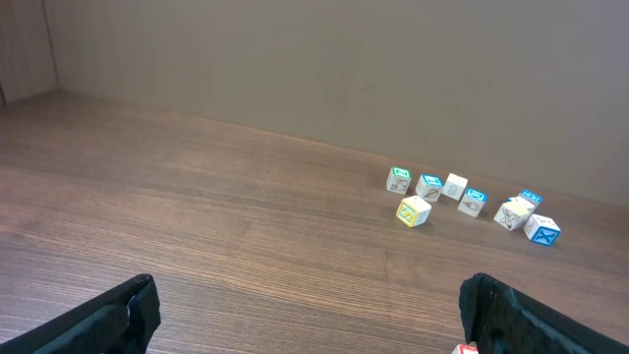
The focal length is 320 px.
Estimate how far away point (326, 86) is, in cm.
57.5
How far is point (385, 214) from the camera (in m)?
0.449
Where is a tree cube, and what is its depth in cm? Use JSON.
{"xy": [414, 210], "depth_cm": 42.7}
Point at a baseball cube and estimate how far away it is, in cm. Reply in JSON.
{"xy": [398, 181], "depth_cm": 50.1}
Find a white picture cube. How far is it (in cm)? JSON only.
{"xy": [428, 188], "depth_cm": 49.6}
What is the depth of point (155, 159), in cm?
45.8
